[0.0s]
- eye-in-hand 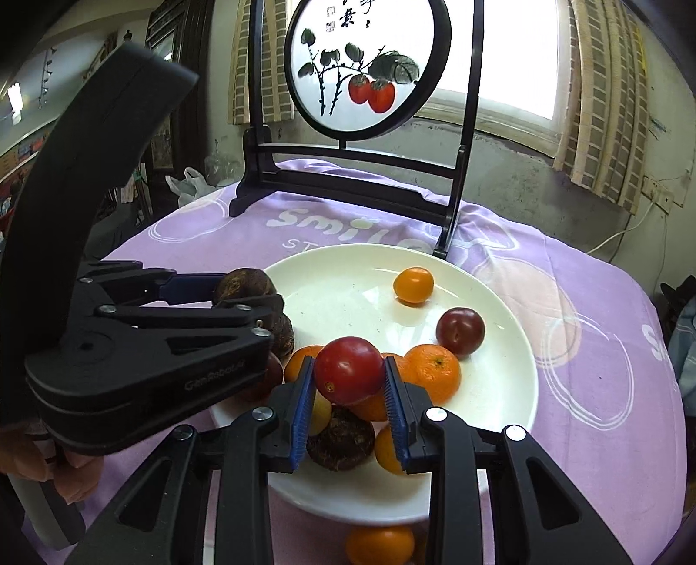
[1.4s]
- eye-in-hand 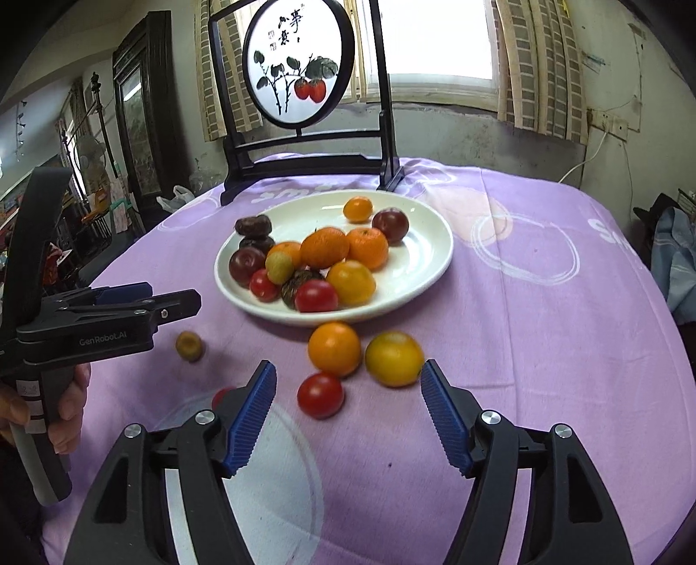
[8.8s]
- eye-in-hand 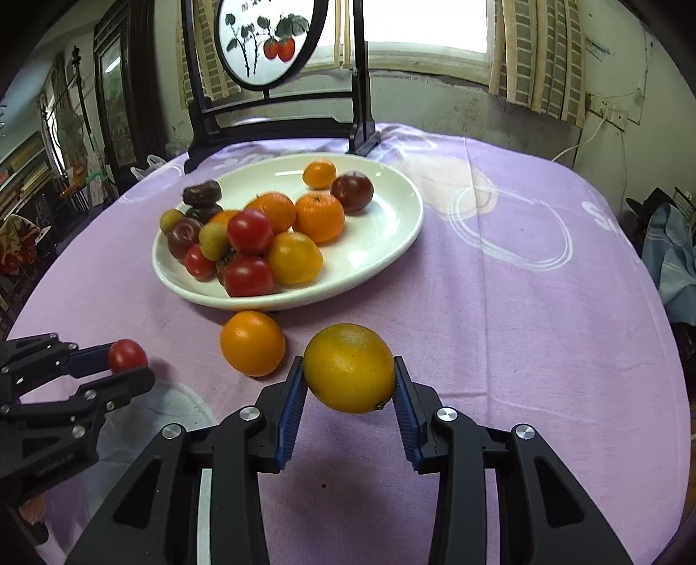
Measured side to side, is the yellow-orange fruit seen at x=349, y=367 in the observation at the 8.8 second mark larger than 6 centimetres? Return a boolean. False
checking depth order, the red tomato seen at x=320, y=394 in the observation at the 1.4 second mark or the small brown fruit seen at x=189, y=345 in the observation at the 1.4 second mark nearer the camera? The red tomato.
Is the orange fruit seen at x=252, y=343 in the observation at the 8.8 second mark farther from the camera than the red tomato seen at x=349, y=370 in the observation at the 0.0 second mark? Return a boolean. True
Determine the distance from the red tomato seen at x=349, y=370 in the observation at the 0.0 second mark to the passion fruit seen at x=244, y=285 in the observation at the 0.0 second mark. 8.9 centimetres.
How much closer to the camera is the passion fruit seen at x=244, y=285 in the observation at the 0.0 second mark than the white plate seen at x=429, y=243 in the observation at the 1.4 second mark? 12.8 centimetres.
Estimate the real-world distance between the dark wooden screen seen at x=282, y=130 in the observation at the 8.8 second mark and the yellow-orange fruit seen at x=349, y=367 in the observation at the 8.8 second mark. 44.6 centimetres.
